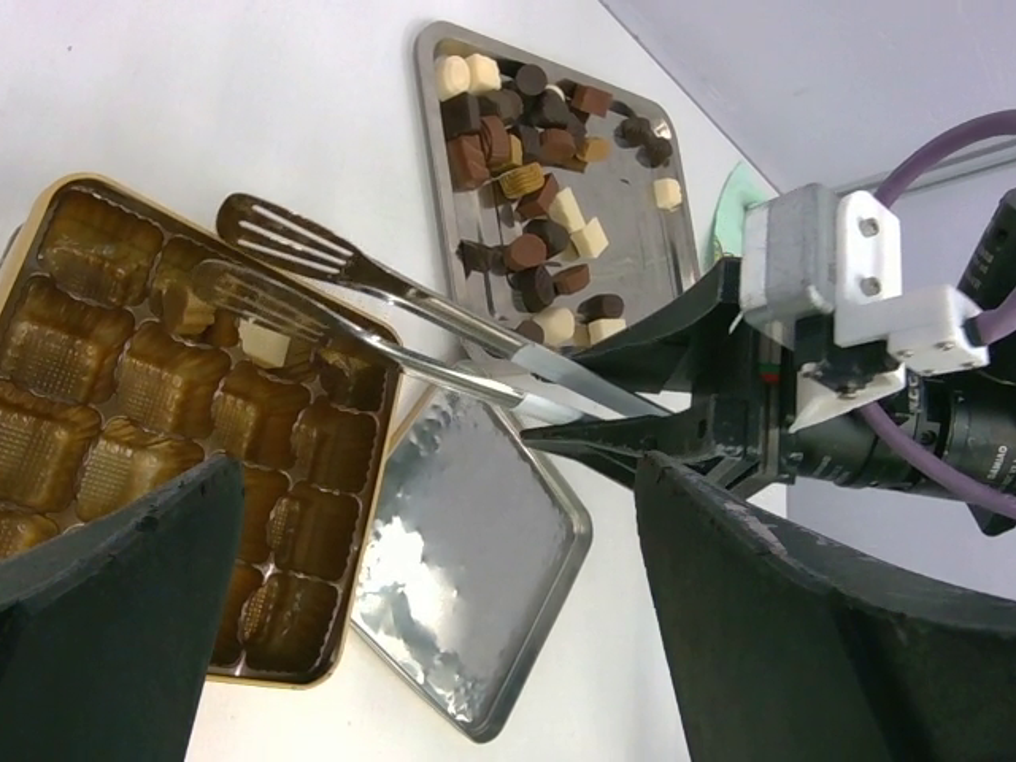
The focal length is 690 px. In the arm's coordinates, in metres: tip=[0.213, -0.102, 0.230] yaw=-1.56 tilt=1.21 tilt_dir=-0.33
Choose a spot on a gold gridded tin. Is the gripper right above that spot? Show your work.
Gold gridded tin: at (100, 392)
Spot straight below the gripper: (120, 497)
Gap right in the picture ≈ -0.016 m
Gap up in the picture ≈ 0.045 m
Picture right, in the arm's axes = (cos(yaw), sin(yaw)) = (cos(-1.56), sin(-1.56)) = (0.011, -1.000)
Picture up, in the arm's axes = (-sin(yaw), cos(yaw)) = (1.000, 0.011)
Move = gap right × picture right + gap up × picture up = -0.016 × (0.011, -1.000) + 0.045 × (1.000, 0.011) = (0.045, 0.016) m
New position = tip + move = (0.213, -0.102) + (0.045, 0.016) = (0.258, -0.086) m
Length of the move = √(0.045² + 0.016²) = 0.048 m
Lined up (within 0.02 m)? 0.048 ≥ 0.02, so no
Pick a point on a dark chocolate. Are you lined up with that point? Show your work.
Dark chocolate: at (605, 305)
Spot straight below the gripper: (120, 497)
Gap right in the picture ≈ 0.365 m
Gap up in the picture ≈ 0.163 m
Picture right, in the arm's axes = (cos(yaw), sin(yaw)) = (cos(-1.56), sin(-1.56)) = (0.011, -1.000)
Picture up, in the arm's axes = (-sin(yaw), cos(yaw)) = (1.000, 0.011)
Move = gap right × picture right + gap up × picture up = 0.365 × (0.011, -1.000) + 0.163 × (1.000, 0.011) = (0.167, -0.363) m
New position = tip + move = (0.213, -0.102) + (0.167, -0.363) = (0.380, -0.465) m
Length of the move = √(0.167² + (-0.363)²) = 0.400 m
Lined up (within 0.02 m)? 0.400 ≥ 0.02, so no
